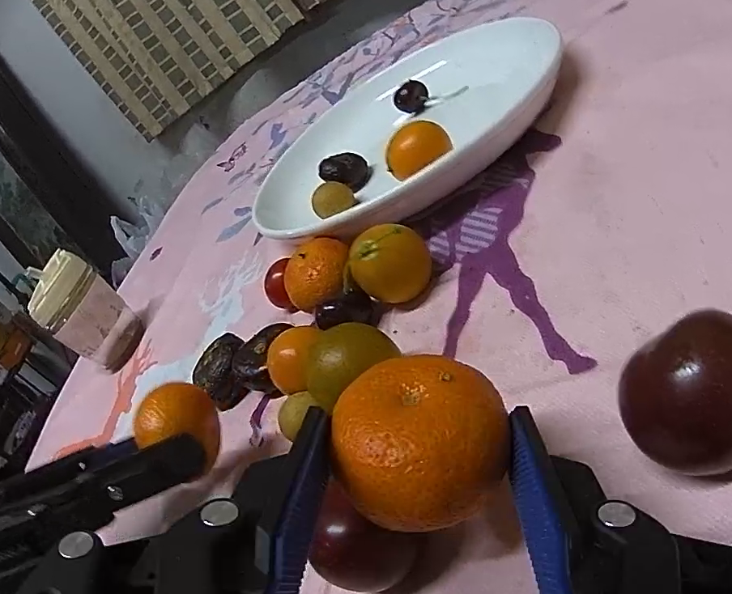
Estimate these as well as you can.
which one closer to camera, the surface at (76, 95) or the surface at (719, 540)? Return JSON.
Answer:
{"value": "surface at (719, 540)"}
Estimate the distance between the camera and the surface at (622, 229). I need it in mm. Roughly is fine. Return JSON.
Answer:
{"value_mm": 177}
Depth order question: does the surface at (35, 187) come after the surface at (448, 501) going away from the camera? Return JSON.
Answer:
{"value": true}
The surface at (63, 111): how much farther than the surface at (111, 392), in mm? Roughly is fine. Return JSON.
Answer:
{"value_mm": 1016}
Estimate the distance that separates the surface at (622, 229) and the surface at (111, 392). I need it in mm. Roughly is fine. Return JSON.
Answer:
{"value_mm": 455}
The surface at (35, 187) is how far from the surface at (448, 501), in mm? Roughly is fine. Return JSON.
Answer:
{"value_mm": 1850}
